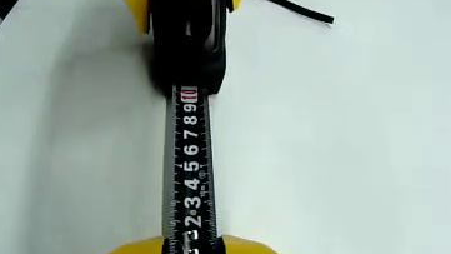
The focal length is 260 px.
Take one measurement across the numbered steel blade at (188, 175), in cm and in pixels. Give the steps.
Actual size ≈ 2.4 cm
Endpoints: (165, 177), (211, 174)
Apparent size = √((211 - 165)² + (177 - 174)²) = 46 px
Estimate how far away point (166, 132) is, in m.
0.155
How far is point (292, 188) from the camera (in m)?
0.144
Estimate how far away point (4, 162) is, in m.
0.151
